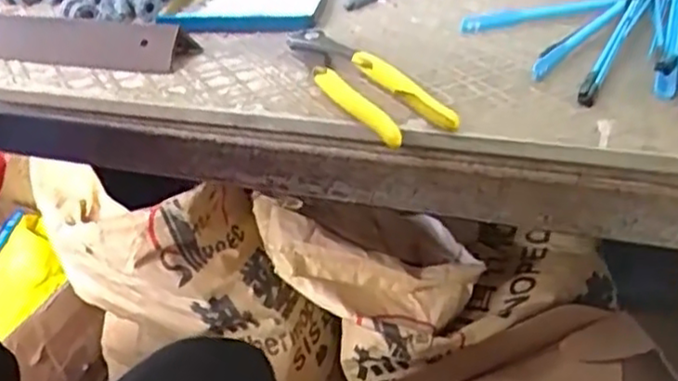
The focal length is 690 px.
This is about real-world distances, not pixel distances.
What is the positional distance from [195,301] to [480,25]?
0.443 metres

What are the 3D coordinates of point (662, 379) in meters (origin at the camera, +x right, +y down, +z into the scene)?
(0.275, 0.160, 0.588)

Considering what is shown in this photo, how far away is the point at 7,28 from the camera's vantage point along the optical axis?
52.3 cm

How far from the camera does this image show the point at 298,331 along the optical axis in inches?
32.70

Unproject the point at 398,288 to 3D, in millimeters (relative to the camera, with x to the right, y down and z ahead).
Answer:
(60, 98, 692)

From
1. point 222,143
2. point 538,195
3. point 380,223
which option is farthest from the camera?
point 380,223

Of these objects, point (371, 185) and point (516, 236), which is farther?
point (516, 236)

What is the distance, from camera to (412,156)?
0.401 m

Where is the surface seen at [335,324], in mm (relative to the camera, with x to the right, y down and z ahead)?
(-4, 178, 918)

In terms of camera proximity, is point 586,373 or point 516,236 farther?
point 516,236

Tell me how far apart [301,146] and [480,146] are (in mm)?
110

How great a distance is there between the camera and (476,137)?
0.376m

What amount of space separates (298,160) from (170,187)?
11.69 inches

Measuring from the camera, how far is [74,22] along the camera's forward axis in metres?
0.518

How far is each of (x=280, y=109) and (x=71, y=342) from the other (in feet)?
2.921

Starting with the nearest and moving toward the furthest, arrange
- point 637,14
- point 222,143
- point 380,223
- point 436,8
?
point 222,143 → point 637,14 → point 436,8 → point 380,223

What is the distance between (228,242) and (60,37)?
325mm

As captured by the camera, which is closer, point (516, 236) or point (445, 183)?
point (445, 183)

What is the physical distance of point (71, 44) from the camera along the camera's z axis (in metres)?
0.513

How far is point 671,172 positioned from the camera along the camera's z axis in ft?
1.167

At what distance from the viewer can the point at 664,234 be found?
37.4cm

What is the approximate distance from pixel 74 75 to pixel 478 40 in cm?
28.3

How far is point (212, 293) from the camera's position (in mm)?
761
